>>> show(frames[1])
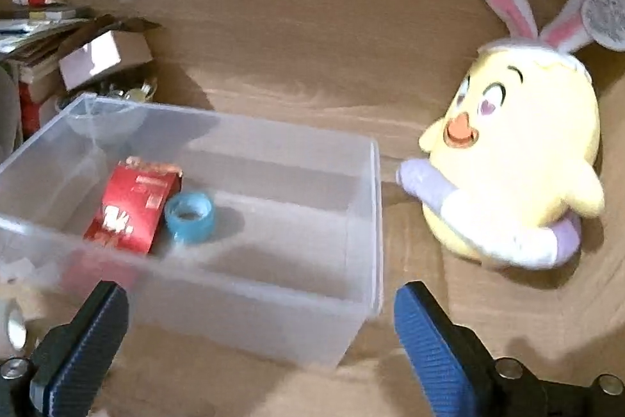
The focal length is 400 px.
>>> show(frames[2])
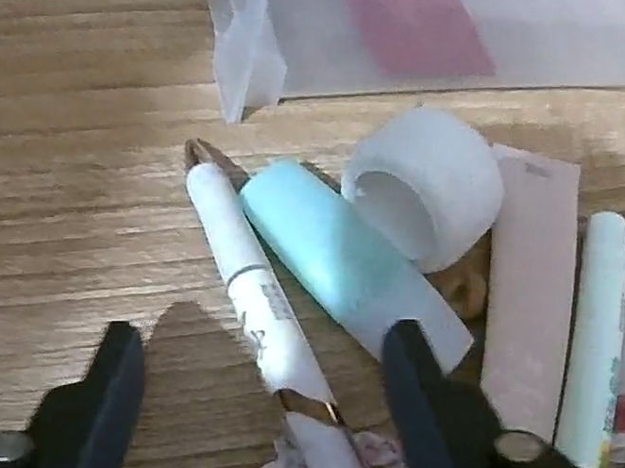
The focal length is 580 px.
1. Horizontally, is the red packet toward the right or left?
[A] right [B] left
A
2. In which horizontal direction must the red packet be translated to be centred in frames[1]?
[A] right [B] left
A
